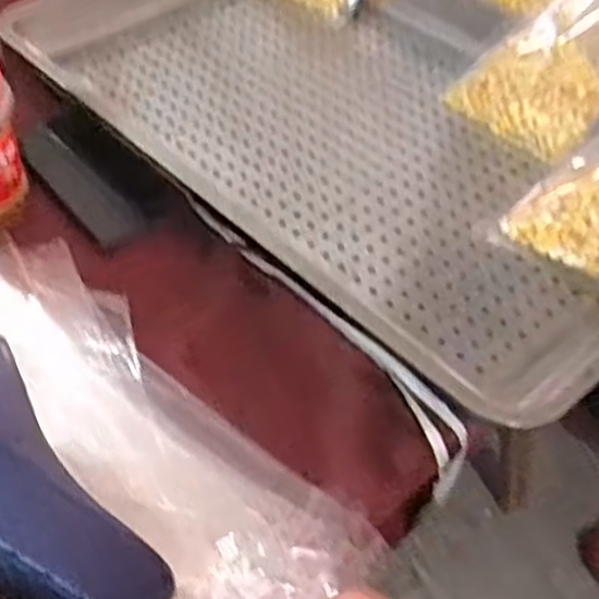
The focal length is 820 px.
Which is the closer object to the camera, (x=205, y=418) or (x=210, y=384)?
(x=205, y=418)

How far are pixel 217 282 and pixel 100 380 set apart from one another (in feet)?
0.431

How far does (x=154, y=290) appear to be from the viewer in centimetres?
60.1

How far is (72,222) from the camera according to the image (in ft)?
2.106

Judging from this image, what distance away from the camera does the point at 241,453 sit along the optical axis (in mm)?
487

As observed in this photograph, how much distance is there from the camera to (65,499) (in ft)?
1.176

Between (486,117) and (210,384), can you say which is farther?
(486,117)

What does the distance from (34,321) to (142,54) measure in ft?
1.207

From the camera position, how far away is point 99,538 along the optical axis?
361 millimetres

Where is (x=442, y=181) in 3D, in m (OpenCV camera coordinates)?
(0.118, -0.098, 0.719)

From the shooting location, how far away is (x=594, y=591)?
129.7 cm

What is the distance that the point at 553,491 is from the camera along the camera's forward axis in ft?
4.475

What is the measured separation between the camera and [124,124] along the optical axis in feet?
2.098

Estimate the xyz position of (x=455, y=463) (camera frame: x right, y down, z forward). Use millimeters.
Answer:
(102, 109, 549)

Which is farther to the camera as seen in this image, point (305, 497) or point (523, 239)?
point (523, 239)

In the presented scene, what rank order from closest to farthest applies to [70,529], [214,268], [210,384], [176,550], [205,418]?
[70,529]
[176,550]
[205,418]
[210,384]
[214,268]

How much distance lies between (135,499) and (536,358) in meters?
0.305

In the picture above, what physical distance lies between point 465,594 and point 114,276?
33.38 inches

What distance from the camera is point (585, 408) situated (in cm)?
131.8

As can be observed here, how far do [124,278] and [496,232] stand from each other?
295 millimetres

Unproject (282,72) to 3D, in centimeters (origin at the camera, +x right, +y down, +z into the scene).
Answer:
(-1.9, -21.9, 81.6)

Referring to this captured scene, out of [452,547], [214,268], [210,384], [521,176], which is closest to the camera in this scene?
[210,384]

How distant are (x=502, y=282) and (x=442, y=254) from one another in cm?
4.9
